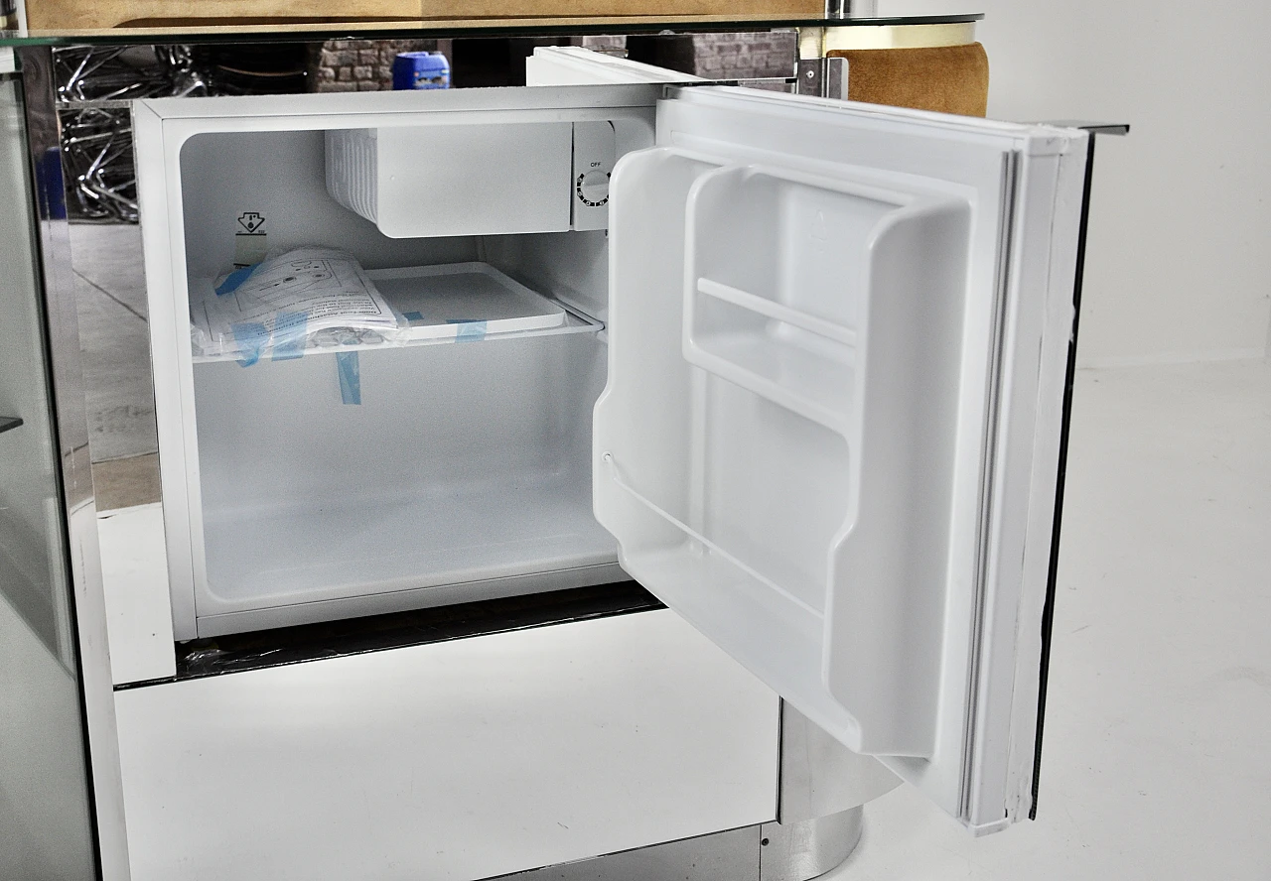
The surface at (58, 453) lies at roughly 1.51 metres from the camera.
The depth of the white refrigerator door panel at (852, 413) is 1.31 metres.
The actual distance between the plastic-wrapped instruction manual at (290, 307) and the white refrigerator door panel at (852, 413) is close to 0.69 metres.
A string stretched from the surface at (553, 502) to the surface at (982, 372) would measure 0.75 metres.
